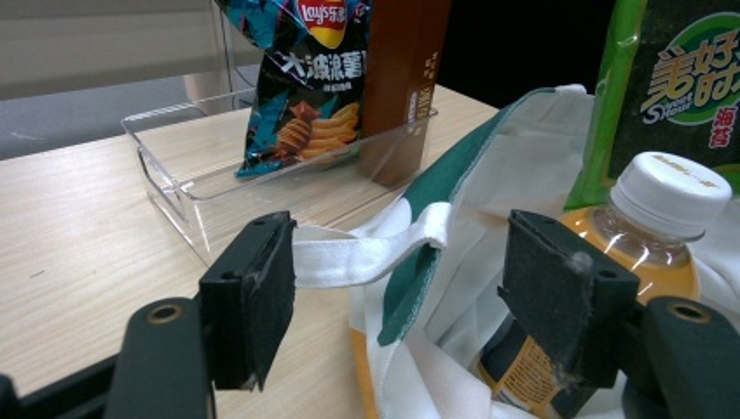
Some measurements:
How far off is point (330, 205) from whoever took this picture? (Unit: cm) -> about 37.9 centimetres
Point (500, 205) vs point (360, 245), which is nearer the lens? -> point (360, 245)
which is nearer, point (302, 337) or point (21, 131) -> point (302, 337)
